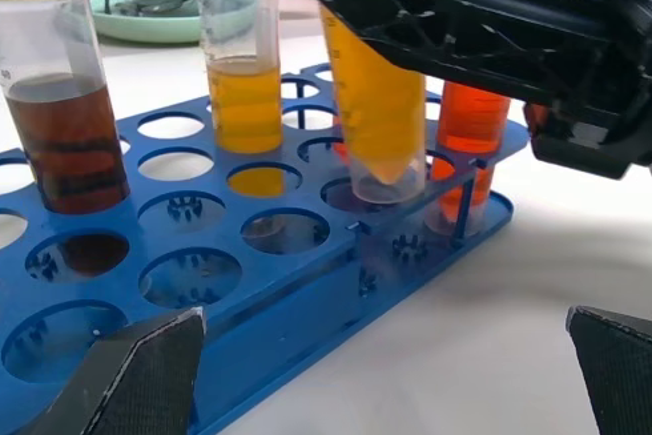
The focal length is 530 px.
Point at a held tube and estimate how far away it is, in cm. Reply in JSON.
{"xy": [371, 107], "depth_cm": 16.5}
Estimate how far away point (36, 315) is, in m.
0.129
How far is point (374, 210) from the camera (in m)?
0.178
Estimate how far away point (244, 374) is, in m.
0.155
